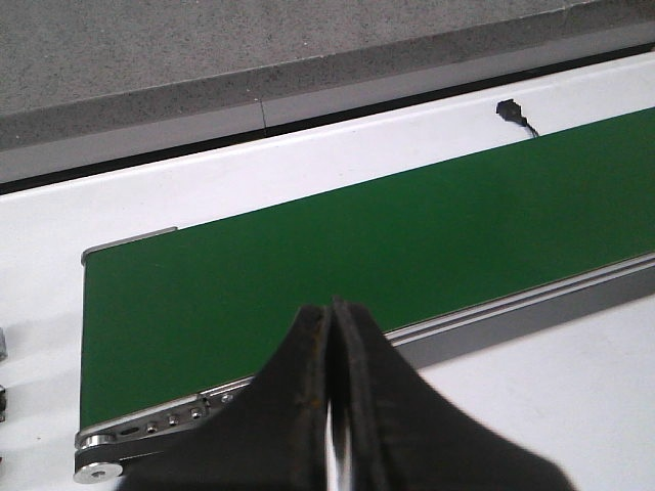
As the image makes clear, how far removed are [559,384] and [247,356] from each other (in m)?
0.240

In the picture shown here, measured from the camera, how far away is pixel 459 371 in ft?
1.316

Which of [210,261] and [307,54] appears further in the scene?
[307,54]

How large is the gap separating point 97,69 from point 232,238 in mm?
284

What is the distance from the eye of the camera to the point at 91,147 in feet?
1.845

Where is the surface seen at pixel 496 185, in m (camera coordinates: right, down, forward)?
(0.146, -0.032, 0.437)

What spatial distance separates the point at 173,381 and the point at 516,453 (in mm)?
310

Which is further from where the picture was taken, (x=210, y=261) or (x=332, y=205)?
(x=332, y=205)

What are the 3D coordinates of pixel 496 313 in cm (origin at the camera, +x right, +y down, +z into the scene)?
(12.4, 6.7, 37.1)

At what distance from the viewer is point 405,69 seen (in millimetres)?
587

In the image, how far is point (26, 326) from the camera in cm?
44.8

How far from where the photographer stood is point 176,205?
541 mm

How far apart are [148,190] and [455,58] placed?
1.265 ft

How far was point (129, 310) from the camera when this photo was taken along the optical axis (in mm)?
374

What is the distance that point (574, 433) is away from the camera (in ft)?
1.198

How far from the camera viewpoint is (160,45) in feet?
1.898

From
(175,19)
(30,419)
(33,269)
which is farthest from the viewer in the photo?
(175,19)

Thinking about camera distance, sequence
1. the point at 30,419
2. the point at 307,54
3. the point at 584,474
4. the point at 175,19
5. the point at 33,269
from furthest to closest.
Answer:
the point at 175,19, the point at 307,54, the point at 33,269, the point at 30,419, the point at 584,474

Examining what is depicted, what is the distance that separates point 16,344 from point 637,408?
0.502 m

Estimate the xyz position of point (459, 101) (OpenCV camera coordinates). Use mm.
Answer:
(164, -152, 633)

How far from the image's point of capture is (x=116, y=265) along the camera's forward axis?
1.320 ft

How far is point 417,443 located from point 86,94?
547 mm

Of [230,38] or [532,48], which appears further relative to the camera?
[532,48]
